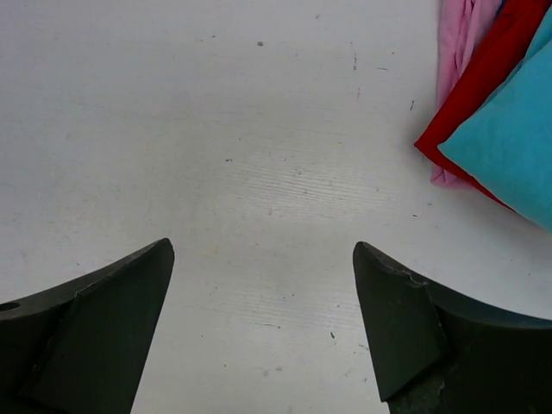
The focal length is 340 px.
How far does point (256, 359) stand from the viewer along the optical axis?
0.39 meters

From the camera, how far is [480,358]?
6.0cm

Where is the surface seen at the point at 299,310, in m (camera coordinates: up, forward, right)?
(-0.112, 0.388, 0.027)

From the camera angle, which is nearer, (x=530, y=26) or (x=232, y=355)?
(x=530, y=26)

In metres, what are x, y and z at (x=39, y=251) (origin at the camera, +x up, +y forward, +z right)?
(-0.047, 0.398, -0.283)

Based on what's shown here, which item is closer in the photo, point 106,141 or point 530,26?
point 530,26

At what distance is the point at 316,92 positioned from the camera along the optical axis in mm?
390

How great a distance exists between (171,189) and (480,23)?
1.252ft

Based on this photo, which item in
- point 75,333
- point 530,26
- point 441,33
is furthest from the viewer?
point 441,33

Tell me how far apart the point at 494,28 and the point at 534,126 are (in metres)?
0.12

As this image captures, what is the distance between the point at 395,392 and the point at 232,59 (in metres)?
0.38

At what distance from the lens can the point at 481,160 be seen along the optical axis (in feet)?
0.98

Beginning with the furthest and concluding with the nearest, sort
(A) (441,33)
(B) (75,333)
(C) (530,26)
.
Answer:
1. (A) (441,33)
2. (C) (530,26)
3. (B) (75,333)

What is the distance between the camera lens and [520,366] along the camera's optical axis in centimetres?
5.4

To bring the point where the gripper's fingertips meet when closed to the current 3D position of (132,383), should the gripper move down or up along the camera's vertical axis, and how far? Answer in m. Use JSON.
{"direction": "down", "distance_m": 0.041}

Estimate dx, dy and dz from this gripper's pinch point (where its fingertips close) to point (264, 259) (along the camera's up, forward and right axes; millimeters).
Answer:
(-38, 241, -7)

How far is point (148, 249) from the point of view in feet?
0.42

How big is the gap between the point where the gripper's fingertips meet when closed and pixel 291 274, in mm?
247

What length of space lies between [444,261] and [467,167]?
4.85 inches

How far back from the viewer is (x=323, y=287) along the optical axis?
1.272ft

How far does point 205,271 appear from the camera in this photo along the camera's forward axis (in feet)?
1.29

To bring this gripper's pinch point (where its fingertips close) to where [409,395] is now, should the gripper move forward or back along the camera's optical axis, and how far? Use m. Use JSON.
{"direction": "back", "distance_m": 0.058}

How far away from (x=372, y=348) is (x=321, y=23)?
38.0 cm

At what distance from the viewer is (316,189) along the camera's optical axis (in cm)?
38.9

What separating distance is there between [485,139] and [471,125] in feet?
0.06

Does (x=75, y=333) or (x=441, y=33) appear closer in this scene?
(x=75, y=333)

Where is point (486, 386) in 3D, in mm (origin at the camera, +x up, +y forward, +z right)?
(-32, 62, 39)
